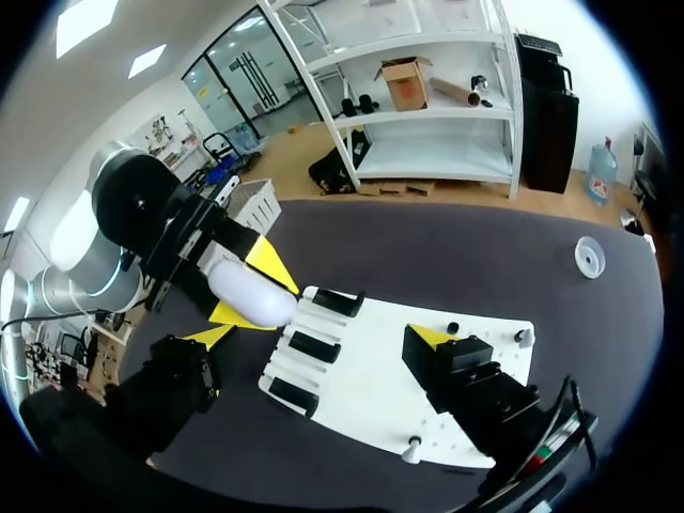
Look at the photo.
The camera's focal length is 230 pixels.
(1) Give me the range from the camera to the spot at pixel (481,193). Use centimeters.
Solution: That's 118.8cm.
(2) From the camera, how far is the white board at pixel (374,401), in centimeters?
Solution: Somewhere near 18.8cm.
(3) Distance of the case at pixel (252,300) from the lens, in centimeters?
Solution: It's about 11.3cm away.
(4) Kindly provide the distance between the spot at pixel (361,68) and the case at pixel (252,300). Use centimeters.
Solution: 170.5cm
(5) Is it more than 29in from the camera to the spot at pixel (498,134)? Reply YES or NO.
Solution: YES
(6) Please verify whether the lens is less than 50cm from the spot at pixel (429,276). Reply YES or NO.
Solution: YES
